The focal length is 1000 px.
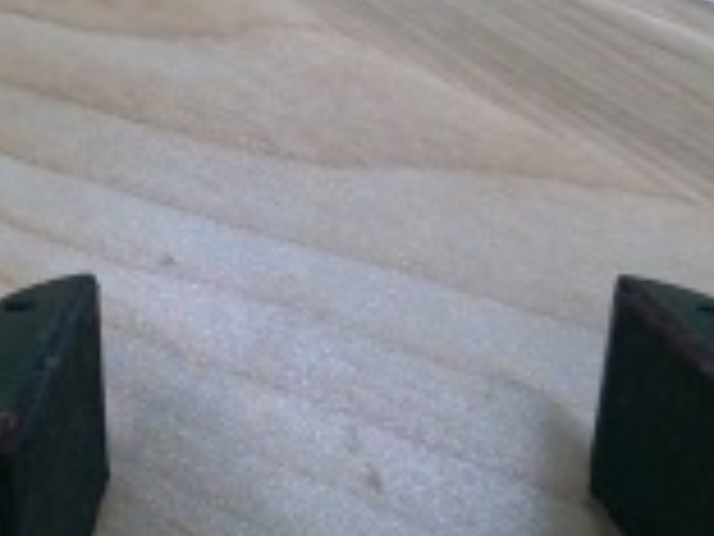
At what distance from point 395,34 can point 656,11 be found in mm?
39

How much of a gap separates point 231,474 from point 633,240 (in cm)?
6.0

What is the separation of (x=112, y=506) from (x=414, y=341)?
0.041 m

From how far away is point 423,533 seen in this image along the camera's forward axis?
0.110 metres

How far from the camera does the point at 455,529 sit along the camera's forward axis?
111 millimetres

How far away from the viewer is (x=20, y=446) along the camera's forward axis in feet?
0.224

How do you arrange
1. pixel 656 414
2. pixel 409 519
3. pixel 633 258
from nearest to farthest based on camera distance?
pixel 656 414 < pixel 409 519 < pixel 633 258

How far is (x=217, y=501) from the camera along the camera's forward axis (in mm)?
110

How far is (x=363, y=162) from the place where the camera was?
136 millimetres

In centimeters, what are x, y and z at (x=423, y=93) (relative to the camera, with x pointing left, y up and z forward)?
(-0.9, 2.4, 14.3)

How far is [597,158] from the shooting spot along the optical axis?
139mm

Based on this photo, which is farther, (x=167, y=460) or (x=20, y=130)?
(x=20, y=130)

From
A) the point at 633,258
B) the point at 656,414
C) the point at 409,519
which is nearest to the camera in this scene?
the point at 656,414

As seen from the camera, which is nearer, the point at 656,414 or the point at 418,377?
the point at 656,414

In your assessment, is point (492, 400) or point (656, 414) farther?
point (492, 400)

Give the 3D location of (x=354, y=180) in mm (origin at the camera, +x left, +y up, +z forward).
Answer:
(1, 11, 135)

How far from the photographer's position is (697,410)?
0.083 m

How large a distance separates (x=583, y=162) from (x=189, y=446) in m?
0.066

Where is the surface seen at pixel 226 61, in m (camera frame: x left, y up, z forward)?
(0.019, 0.030, 0.144)

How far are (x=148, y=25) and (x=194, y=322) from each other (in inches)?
1.99

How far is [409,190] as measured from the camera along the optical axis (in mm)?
134

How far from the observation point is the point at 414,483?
0.372ft

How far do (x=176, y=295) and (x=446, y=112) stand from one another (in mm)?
46
